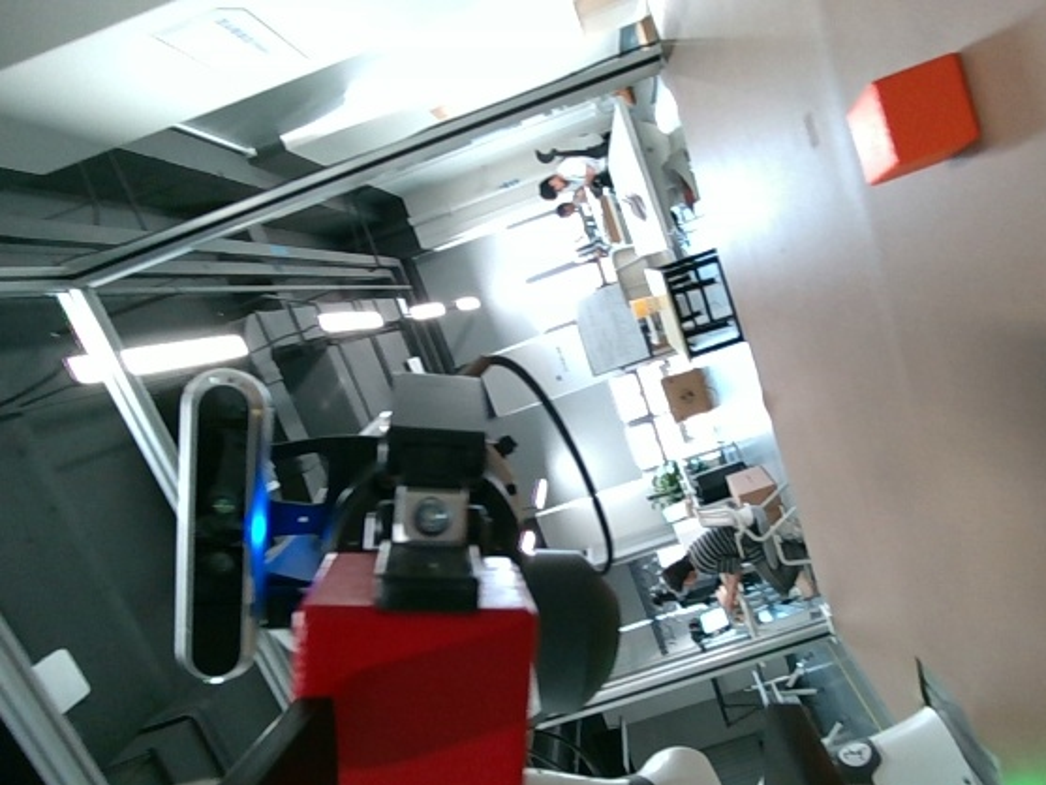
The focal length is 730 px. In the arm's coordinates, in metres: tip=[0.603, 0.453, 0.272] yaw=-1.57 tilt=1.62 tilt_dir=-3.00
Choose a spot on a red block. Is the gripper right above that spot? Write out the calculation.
Red block: at (911, 121)
Where the gripper would land: (558, 718)
Gap right in the image: about -0.102 m (measured parallel to the ground, though from here the point appears right of the landing spot)
Gap up in the image: about -0.289 m (measured parallel to the ground, though from here the point appears above the landing spot)
Image right, in the arm's axes = (cos(yaw), sin(yaw)) = (cos(-1.57), sin(-1.57)) = (0.001, -1.000)
Image up, in the arm's axes = (-sin(yaw), cos(yaw)) = (1.000, 0.001)
Move = gap right * image right + gap up * image up = -0.102 * (0.001, -1.000) + (-0.289) * (1.000, 0.001) = (-0.289, 0.102) m
Target = tip + move = (0.603, 0.453) + (-0.289, 0.102) = (0.314, 0.555) m
Distance to move = sqrt((-0.289)^2 + 0.102^2) = 0.306 m
Lined up (within 0.02 m)? 0.306 >= 0.02, so no
